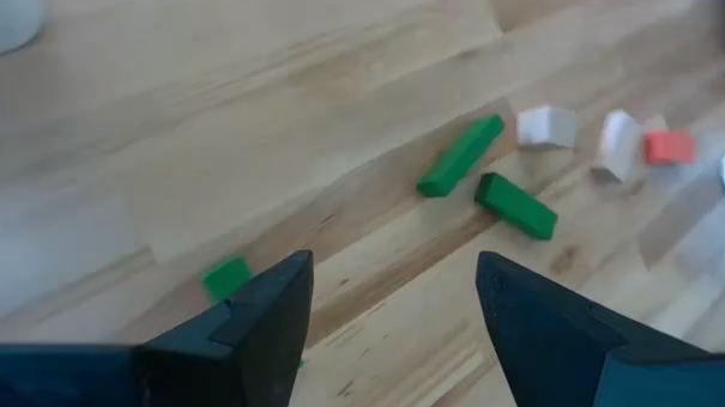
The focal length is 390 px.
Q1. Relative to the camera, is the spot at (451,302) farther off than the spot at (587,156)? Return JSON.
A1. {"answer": false}

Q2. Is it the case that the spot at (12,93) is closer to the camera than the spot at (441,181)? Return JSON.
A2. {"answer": true}

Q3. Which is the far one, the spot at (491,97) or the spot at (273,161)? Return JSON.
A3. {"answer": "spot at (491,97)"}

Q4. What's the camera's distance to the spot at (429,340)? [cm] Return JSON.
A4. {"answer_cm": 27.8}

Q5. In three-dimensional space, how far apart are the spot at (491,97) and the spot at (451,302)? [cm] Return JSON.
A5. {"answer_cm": 16.3}

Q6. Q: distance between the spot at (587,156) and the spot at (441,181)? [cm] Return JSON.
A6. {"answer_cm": 18.1}

